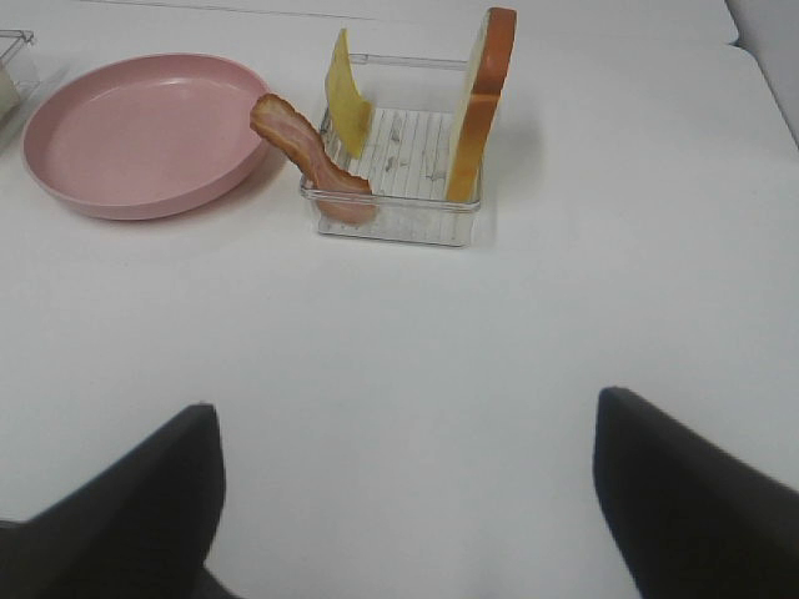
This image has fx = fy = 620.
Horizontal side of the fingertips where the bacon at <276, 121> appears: left
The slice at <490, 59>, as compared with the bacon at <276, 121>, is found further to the right in the image.
